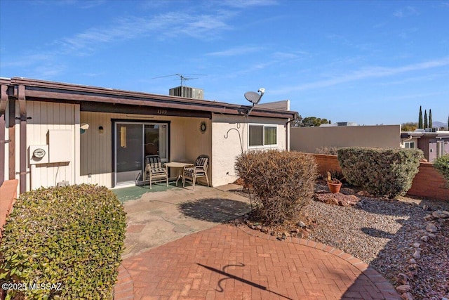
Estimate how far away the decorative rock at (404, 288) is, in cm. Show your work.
Endpoints: (396, 290), (411, 287)
True span ≈ 19.4 cm
Apparent span = √((411 − 396)² + (290 − 287)²) = 15 px
Focal length ≈ 240 px
Distance = focal length × true span / apparent span = 240 × 19.4 / 15 = 310.4 cm
